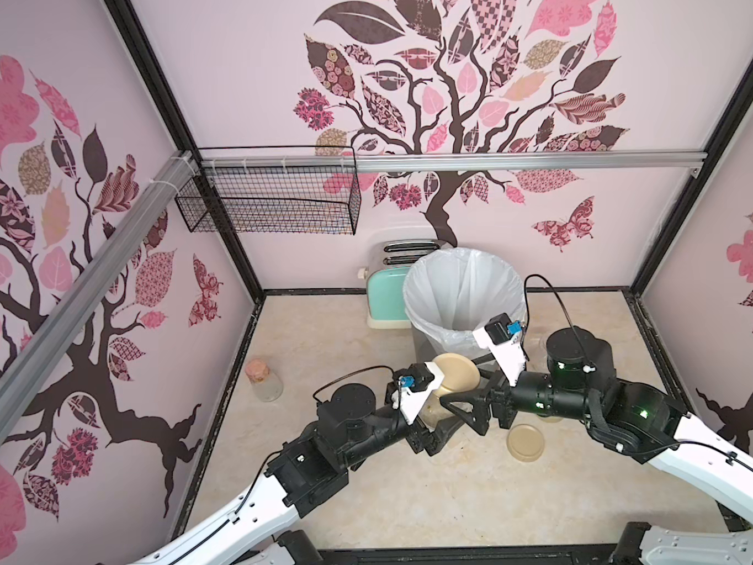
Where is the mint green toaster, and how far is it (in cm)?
(386, 280), 102.5 cm
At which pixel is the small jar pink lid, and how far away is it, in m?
(265, 382), 0.938 m
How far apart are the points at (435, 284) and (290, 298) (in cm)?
53.9
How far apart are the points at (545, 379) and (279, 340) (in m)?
0.823
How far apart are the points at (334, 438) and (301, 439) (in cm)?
8.3
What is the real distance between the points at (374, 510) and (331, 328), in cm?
52.1
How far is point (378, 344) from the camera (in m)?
1.105
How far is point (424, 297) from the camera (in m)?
0.942
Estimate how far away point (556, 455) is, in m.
0.911
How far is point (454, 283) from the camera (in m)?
0.964
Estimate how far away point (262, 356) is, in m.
1.083
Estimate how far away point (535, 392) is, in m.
0.530
